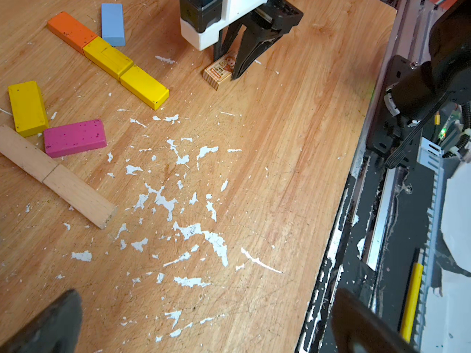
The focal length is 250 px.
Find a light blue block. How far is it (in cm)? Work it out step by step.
Position in the image: (112, 10)
Edges: (112, 3), (113, 46)
Apparent size = sqrt((113 - 112)**2 + (46 - 3)**2) = 43 px
Real size ~ 6.3 cm
Depth = focal length * real size / apparent size = 250 * 6.3 / 43 = 36.6 cm
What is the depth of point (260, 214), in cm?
29.3
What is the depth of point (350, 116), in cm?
37.2
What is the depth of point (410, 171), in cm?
35.1
